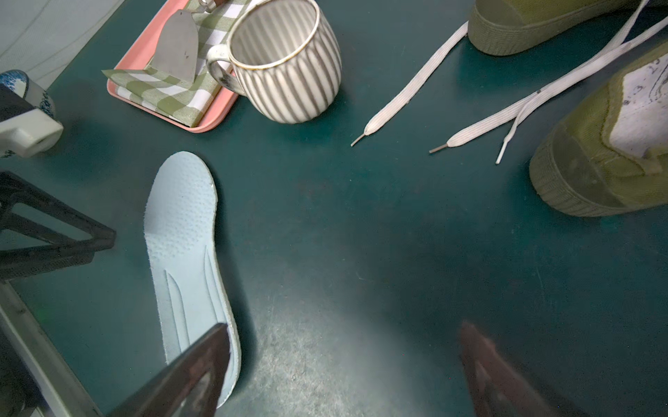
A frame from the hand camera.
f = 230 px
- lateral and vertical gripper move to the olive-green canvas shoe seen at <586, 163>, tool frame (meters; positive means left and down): (-0.154, -0.045)
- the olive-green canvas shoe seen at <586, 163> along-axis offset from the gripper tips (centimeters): 8.0
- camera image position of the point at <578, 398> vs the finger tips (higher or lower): lower
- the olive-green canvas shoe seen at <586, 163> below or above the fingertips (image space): above
